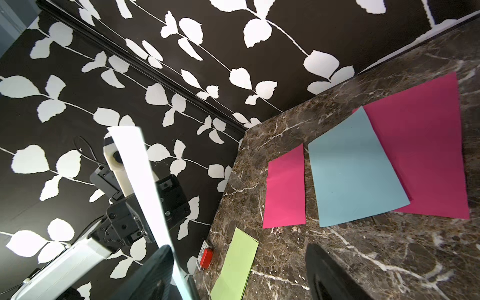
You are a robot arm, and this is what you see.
the magenta sheet located at (285, 178) left/right of gripper ... right
sideways alignment to the paper located at (359, 190) ... right 0.217 m
the magenta sheet located at (285, 178) depth (from camera) ... 0.481 m
fingertip advance needed to reach the paper located at (359, 190) ... 0.183 m
